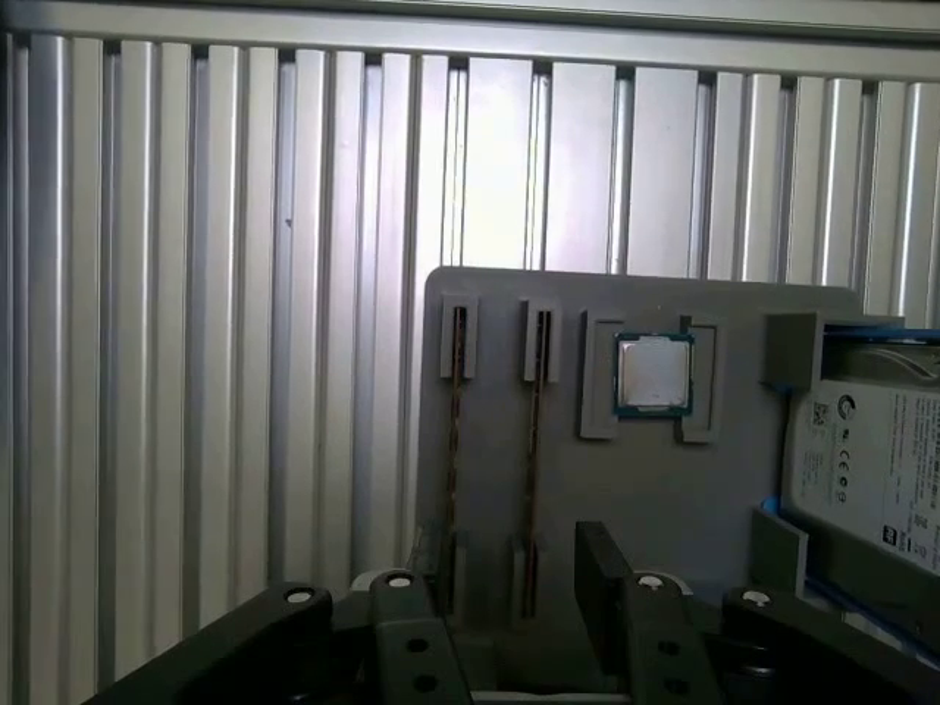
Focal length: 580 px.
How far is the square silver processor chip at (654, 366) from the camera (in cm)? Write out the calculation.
Real size ≈ 3.4 cm
Edges: (654, 335), (654, 410)
Size in pixels = 410 - 335 = 75 px
Depth = focal length × real size / size in pixels = 580 × 3.4 / 75 = 26.3 cm
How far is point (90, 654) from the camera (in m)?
0.280
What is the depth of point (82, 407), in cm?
27.4
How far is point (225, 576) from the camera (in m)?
0.280
